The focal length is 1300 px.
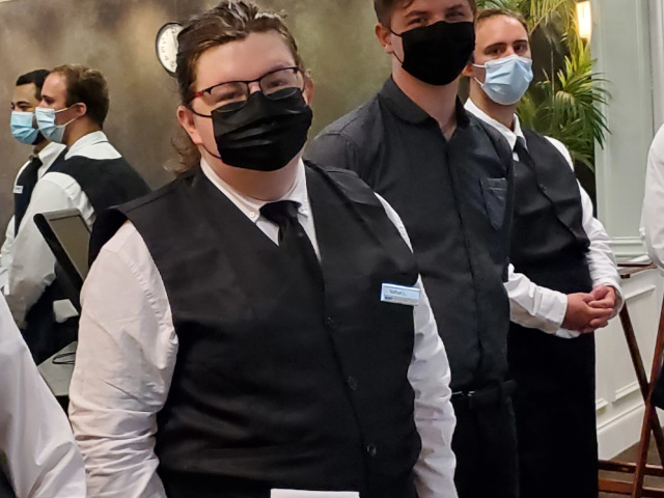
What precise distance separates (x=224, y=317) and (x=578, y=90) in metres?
4.64

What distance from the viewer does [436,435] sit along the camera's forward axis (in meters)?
2.15

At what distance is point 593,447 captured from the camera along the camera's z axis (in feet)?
11.5

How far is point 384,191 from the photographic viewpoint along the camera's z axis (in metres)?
2.65

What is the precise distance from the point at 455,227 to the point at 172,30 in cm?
176

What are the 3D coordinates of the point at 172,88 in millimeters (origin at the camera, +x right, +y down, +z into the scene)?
(-476, -475, 3860)

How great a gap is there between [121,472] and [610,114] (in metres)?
4.96

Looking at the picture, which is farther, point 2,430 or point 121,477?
point 121,477

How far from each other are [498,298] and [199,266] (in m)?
0.94

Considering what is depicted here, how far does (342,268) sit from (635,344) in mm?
3335

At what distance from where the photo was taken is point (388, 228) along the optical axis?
209 centimetres

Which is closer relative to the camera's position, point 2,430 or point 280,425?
point 2,430

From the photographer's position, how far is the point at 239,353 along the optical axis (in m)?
1.89

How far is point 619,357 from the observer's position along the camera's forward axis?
6.29 metres

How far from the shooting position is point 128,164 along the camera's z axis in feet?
12.4

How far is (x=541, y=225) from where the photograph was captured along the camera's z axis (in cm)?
349

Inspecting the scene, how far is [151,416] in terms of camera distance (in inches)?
77.2

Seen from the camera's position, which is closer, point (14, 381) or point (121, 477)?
point (14, 381)

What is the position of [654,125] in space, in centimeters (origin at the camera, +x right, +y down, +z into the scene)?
(157, -60, 653)

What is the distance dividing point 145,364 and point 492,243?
3.43ft

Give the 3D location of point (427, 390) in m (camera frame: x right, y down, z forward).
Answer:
(0.16, 0.23, 2.13)
